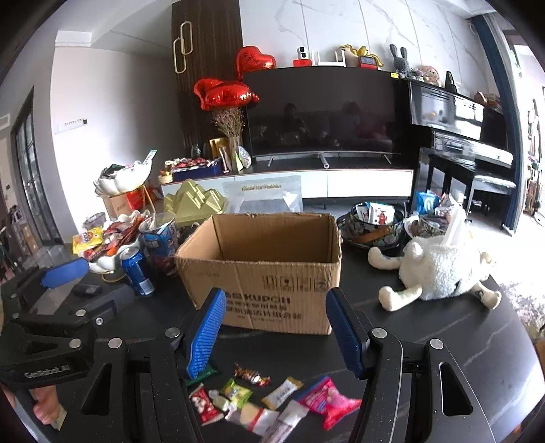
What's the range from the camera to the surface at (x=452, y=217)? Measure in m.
approx. 0.314 meters

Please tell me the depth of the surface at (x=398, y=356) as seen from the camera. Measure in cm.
approx. 5.9 centimeters

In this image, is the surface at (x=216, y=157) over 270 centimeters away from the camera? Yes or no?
no

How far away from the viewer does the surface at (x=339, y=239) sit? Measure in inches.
approx. 11.0 inches

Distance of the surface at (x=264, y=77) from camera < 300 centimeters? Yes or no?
yes

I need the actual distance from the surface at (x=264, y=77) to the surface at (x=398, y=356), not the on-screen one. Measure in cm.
approx. 171.5 centimeters

